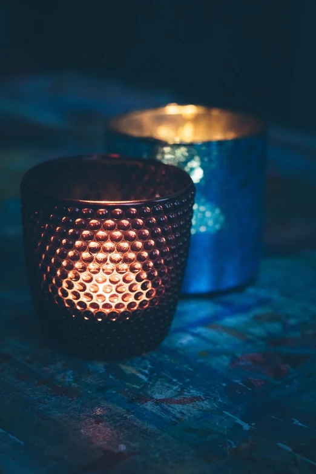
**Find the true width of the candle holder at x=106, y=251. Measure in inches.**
2.9

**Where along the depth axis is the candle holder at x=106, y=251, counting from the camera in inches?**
18.2

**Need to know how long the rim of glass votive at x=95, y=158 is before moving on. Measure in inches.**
3.2

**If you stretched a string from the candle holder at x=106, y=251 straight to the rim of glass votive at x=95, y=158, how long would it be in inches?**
3.1

